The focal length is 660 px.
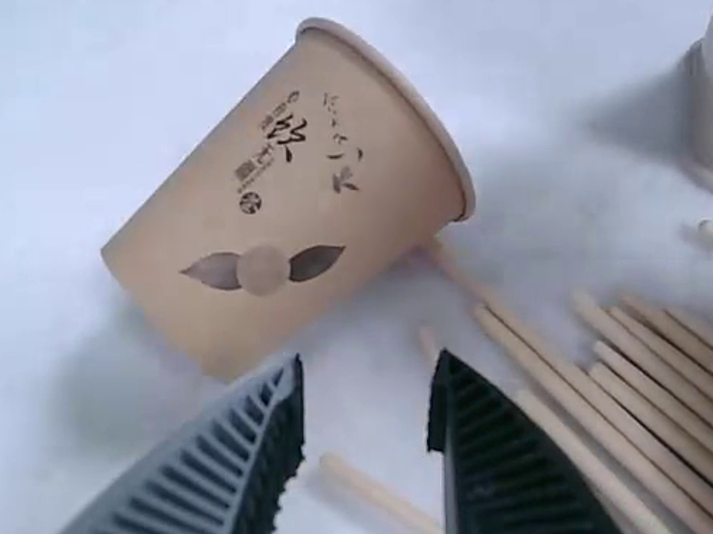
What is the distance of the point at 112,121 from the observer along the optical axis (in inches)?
8.90

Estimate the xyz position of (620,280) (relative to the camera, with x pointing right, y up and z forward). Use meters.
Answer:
(0.071, -0.004, 0.182)

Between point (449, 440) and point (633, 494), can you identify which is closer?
point (449, 440)

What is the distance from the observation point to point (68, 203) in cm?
21.3

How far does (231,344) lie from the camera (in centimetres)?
15.0

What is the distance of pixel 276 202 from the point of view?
14.4cm

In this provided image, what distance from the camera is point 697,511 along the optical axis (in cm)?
15.4

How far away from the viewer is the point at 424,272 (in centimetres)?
18.8

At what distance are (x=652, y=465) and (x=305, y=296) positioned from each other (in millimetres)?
90

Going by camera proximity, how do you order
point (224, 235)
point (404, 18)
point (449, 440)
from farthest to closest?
1. point (404, 18)
2. point (224, 235)
3. point (449, 440)

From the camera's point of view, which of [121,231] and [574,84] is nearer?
[121,231]

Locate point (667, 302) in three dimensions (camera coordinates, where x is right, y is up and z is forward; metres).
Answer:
(0.081, -0.009, 0.178)

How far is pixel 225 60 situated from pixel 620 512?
0.186 metres

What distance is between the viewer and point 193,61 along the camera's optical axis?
0.768 ft

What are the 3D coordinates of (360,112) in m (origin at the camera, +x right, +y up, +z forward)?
(0.001, 0.034, 0.145)

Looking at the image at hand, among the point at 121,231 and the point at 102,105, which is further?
the point at 102,105

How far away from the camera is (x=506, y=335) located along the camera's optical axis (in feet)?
0.574

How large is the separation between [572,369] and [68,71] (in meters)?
0.200

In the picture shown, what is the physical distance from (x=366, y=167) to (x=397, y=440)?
7.0cm

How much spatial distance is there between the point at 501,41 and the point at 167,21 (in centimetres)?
12.3

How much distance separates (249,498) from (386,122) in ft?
0.276

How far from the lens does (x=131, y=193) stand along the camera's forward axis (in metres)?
0.212

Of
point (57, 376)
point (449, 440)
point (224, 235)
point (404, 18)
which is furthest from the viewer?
point (404, 18)
